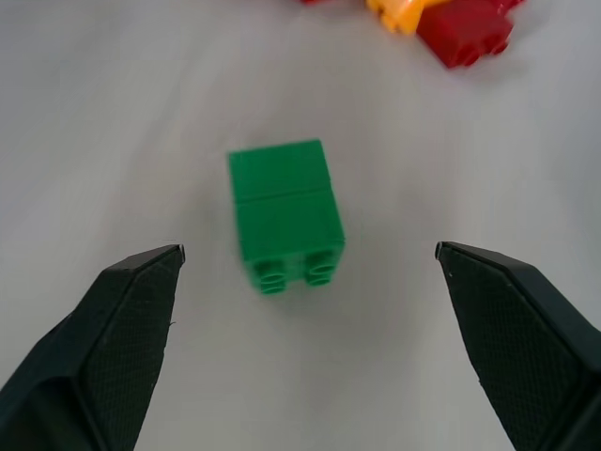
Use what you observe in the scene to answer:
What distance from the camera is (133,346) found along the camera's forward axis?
0.070 metres

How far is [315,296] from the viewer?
0.133m

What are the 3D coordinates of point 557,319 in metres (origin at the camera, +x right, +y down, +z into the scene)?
(0.044, 0.016, 0.062)

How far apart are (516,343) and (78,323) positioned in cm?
7.8

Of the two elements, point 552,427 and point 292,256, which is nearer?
point 552,427

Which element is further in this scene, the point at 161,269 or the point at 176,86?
the point at 176,86

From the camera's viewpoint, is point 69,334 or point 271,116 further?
point 271,116

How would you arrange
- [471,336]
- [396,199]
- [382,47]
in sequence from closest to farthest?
[471,336], [396,199], [382,47]

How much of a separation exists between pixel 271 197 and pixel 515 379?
8.1cm

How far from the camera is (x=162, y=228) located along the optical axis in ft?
0.484

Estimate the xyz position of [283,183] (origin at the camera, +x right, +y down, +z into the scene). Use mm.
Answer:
(-4, -13, 123)

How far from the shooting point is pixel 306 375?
0.120 meters

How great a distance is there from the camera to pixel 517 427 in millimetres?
69

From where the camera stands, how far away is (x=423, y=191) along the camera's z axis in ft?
0.516

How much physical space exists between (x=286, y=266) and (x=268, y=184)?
0.027 m

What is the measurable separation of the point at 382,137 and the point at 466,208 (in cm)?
4.8

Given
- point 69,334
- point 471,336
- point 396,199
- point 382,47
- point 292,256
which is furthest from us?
point 382,47

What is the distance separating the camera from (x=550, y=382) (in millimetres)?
61

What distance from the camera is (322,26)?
7.93 inches

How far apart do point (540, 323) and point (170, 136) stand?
0.515ft

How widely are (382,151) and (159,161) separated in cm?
10.0

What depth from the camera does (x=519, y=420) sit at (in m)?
0.068

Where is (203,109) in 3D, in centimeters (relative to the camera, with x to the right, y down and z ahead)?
(-4.4, -5.4, 17.7)
